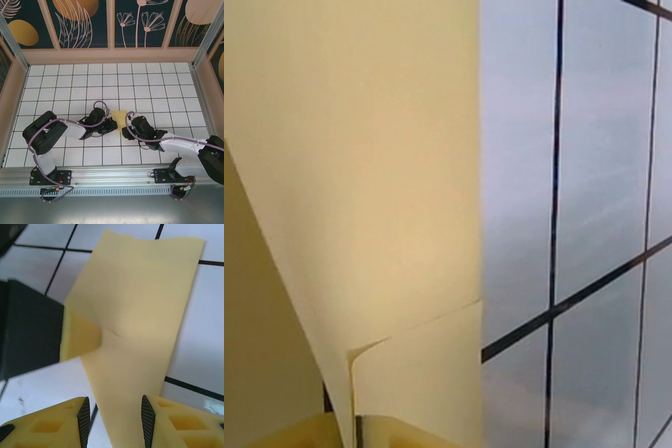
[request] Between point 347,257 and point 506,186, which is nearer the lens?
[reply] point 347,257
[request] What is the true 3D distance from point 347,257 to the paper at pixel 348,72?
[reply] 3.3cm
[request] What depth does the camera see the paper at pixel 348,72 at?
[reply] 10.8cm
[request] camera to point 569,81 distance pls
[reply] 19.4cm
